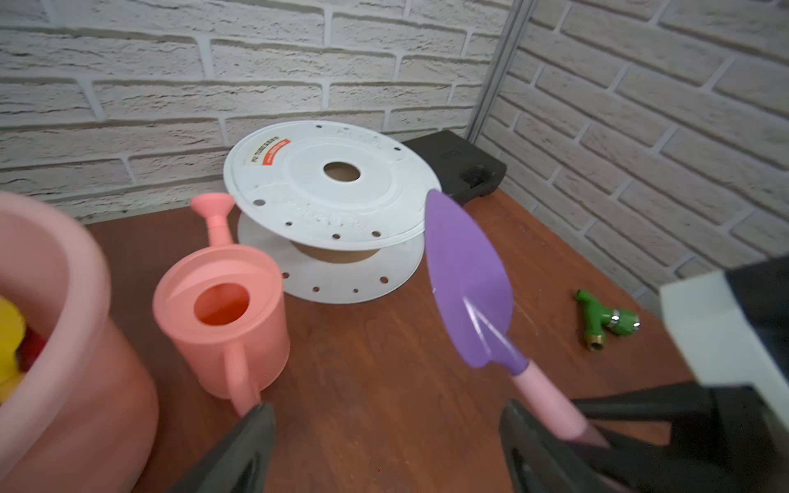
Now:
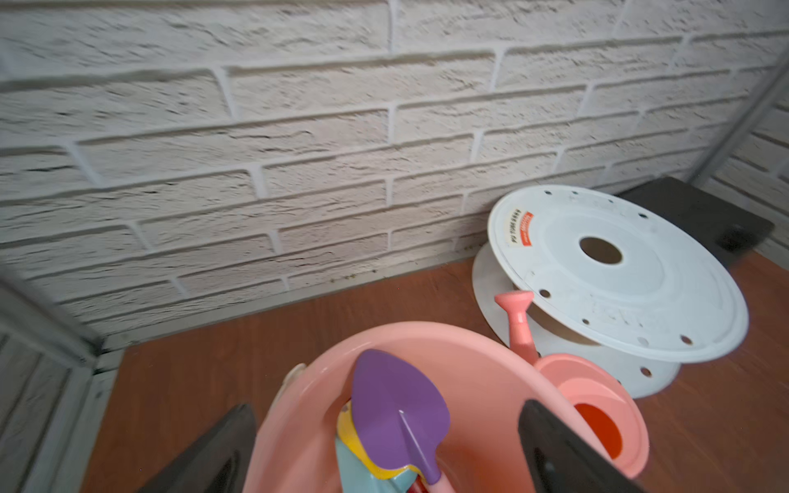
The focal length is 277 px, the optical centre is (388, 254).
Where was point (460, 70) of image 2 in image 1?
out of view
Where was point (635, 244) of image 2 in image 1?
[376, 168]
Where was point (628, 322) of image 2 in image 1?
[331, 223]
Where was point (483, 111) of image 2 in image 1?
[193, 9]
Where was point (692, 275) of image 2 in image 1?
[412, 190]
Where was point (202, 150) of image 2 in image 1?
out of view
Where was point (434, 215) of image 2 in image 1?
[186, 141]
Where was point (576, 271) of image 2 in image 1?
[306, 186]
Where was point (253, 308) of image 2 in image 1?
out of view
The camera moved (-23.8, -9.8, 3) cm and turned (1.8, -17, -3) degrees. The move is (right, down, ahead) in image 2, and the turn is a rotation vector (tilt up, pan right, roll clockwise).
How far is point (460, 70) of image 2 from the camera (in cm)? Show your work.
In image 1: out of view, so can't triangulate
Depth by eye ~ 32.2 cm
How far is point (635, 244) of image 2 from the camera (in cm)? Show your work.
In image 1: (376, 168)
Lens distortion: small
Corrected for the turn = (376, 168) rotated by (-1.8, 17, 3) degrees = (464, 176)
Disparity in x = 464 - 635 = -171 px
Pixels from centre = 464 - 388 = 76 px
Depth = (focal length * move right - pixels from centre * move ahead) / disparity = (277 * (-23.8) - 76 * 3) / (-171) = (-6592.6 - 228) / (-171) = -6820.6 / (-171) = 39.9 cm
